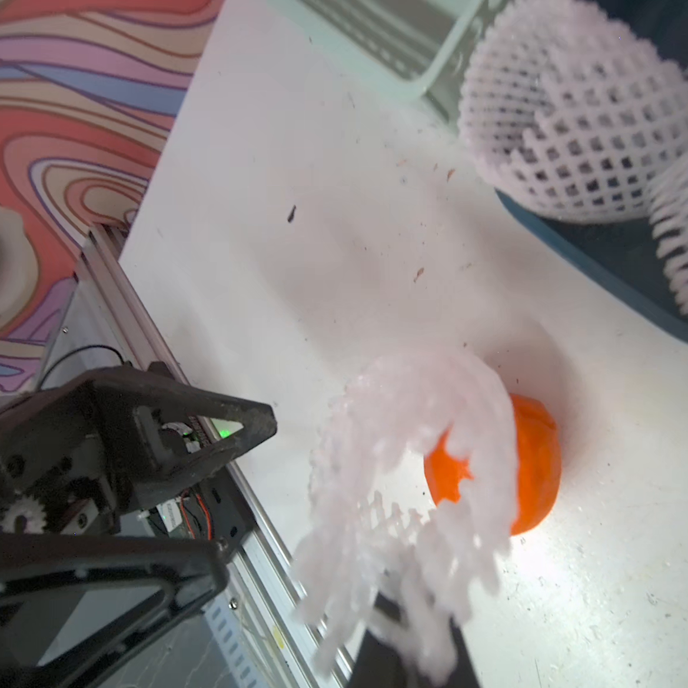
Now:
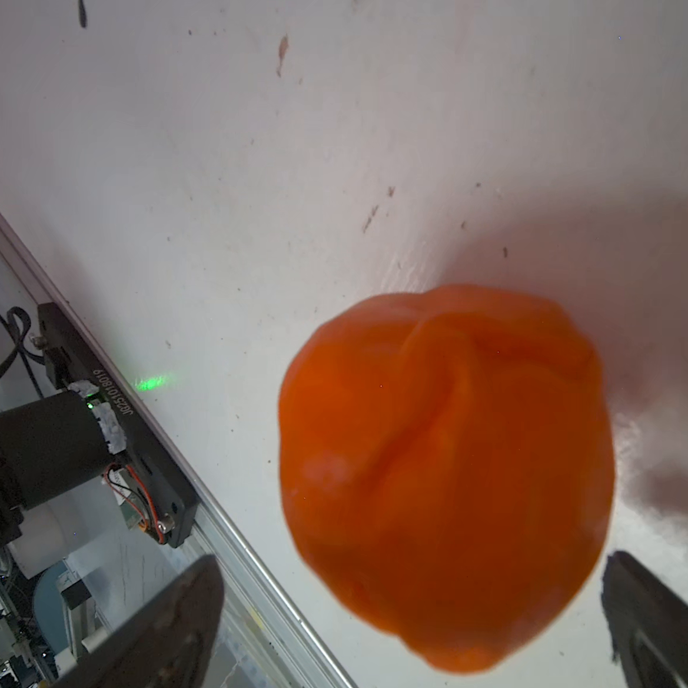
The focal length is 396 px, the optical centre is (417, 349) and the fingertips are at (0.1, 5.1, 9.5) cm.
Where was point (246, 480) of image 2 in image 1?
[303, 505]
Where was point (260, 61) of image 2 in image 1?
[404, 274]
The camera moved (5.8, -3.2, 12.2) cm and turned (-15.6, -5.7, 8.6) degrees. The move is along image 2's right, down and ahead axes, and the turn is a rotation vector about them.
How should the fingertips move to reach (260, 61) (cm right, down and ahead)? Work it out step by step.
Same point in image 1: (404, 274)
Lens distortion: small
With the camera's turn undone = (404, 274) rotated by (15.6, 5.7, -8.6) degrees = (423, 153)
Parallax in x = 423 − 260 = 163 px
Pixels from centre = 423 − 417 = 6 px
Depth = (focal length × move right − pixels from centre × move ahead) / parallax = (396 × 5.8 − 6 × 12.2) / 163 = (2296.8 − 73.2) / 163 = 2223.6 / 163 = 13.6 cm
Right of the camera ≈ -5.4 cm
Down from the camera ≈ -9.2 cm
From the fingertips = (right, down, depth) − fingertips = (-5.4, -9.2, 13.6) − (0.1, 5.1, 9.5) = (-5.5, -14.3, 4.1) cm
Between the fingers? no
